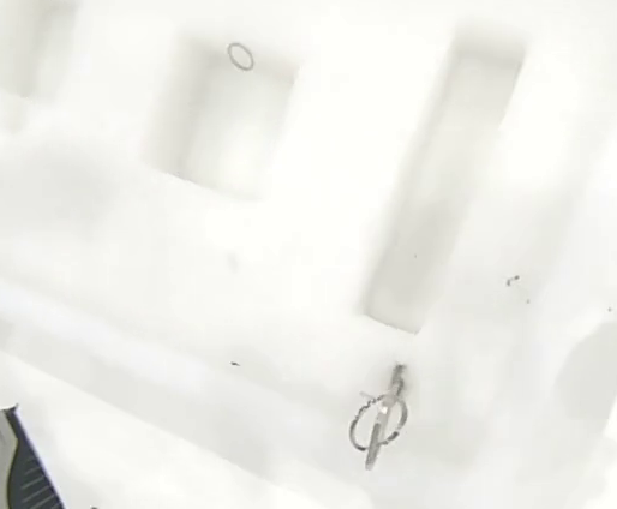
Is point (592, 313) less than 9 cm out from the lens? Answer in JSON. -> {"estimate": false}
Give the depth of point (245, 425) relative to the camera. I need it in cm. Answer in JSON. -> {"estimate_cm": 24.9}
What is the distance between point (405, 327) and point (395, 238), measured point to point (cm)? Answer in JSON. -> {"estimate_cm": 3.2}
If I'm looking through this camera, how far away is point (395, 238) (cm)? Answer in JSON. -> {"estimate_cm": 20.6}
